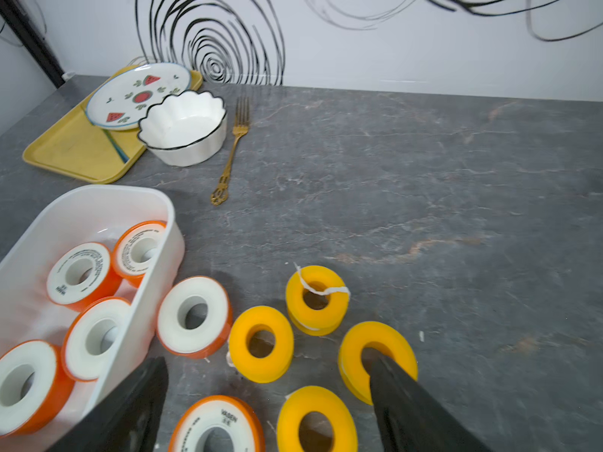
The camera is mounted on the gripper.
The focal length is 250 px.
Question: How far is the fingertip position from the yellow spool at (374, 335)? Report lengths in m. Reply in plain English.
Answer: My estimate: 0.157 metres.

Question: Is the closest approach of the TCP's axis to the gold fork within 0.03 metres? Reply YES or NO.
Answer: NO.

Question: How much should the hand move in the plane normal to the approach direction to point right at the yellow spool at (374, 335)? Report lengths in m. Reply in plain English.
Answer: It's 0.091 metres right and 0.088 metres down in the gripper's frame.

